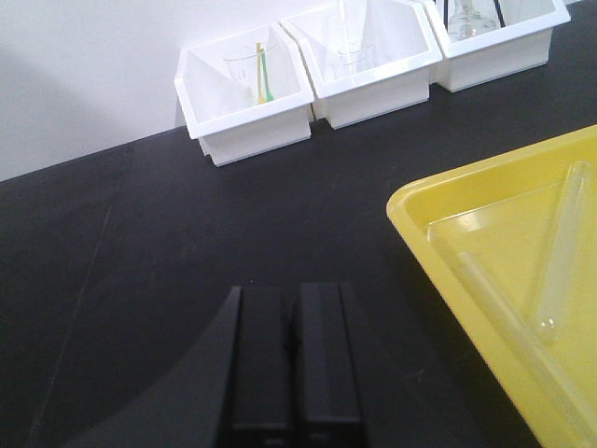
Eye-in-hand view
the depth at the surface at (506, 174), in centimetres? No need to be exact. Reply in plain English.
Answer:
The camera is separated from the surface at (506, 174) by 37 cm.
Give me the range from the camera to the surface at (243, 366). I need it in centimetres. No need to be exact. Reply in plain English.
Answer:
The surface at (243, 366) appears at a camera distance of 9 cm.
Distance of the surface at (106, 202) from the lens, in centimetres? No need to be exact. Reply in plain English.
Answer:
The camera sees the surface at (106, 202) at a depth of 59 cm.
